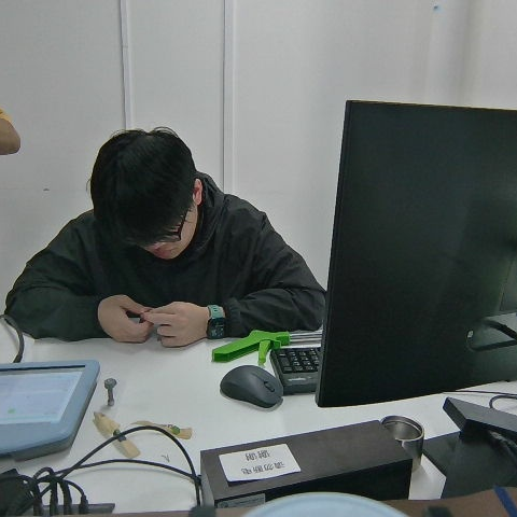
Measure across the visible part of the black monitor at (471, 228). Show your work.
True size ~ 31.3 cm
Edge pixels: (462, 388), (479, 109)
Apparent size = sqrt((479 - 462)**2 + (388 - 109)**2) = 280 px
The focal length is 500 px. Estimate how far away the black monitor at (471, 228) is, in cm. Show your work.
Distance from the camera = focal length * true size / apparent size = 500 * 31.3 / 280 = 55.9 cm
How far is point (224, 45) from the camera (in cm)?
211.2
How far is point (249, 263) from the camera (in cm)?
109.3
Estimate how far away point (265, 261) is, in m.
1.087
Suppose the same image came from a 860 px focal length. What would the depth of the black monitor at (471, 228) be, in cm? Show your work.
Distance from the camera = focal length * true size / apparent size = 860 * 31.3 / 280 = 96.1 cm
